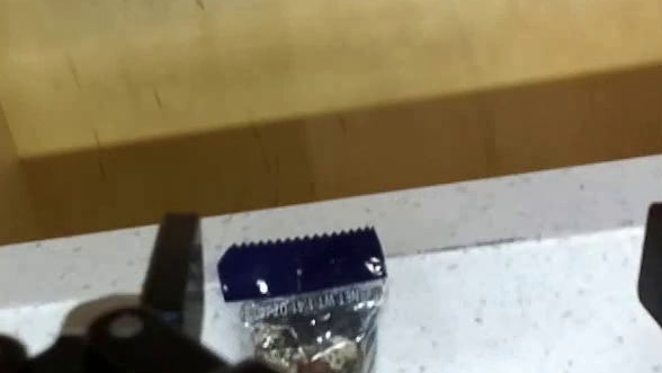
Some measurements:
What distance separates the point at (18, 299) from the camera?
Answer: 24 cm.
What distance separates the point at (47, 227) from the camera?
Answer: 40 cm.
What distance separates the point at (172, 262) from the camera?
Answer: 14 cm.
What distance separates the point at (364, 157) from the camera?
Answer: 39 cm.
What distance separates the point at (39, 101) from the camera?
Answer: 37 cm.
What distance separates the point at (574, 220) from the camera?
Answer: 24 cm.
